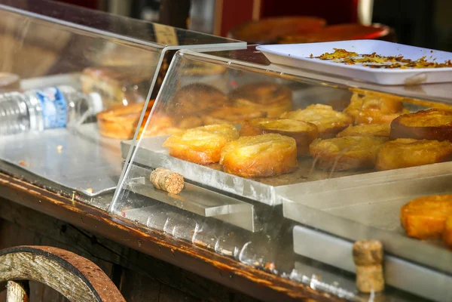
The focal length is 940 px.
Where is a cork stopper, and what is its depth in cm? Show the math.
Pixel: (368, 266)
Edges: (366, 240), (371, 291)
Apparent size = sqrt((371 - 366)^2 + (291 - 240)^2) = 51 px
Real size ≈ 5.0 cm
Distance from the camera = focal length * real size / apparent size = 940 * 5.0 / 51 = 92.2 cm
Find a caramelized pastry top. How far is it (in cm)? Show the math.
Pixel: (321, 118)
Edges: (282, 114), (349, 124)
Apparent size = sqrt((349 - 282)^2 + (124 - 114)^2) = 68 px
Real size ≈ 8.2 cm
Distance from the camera = focal length * real size / apparent size = 940 * 8.2 / 68 = 113.4 cm
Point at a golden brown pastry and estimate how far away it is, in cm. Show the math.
Pixel: (260, 155)
Edges: (220, 159), (296, 152)
Apparent size = sqrt((296 - 220)^2 + (159 - 152)^2) = 76 px
Real size ≈ 8.6 cm
Distance from the camera = focal length * real size / apparent size = 940 * 8.6 / 76 = 106.4 cm
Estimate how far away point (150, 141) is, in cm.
114.6
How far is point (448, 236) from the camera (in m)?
0.900
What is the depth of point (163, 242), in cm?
105.0
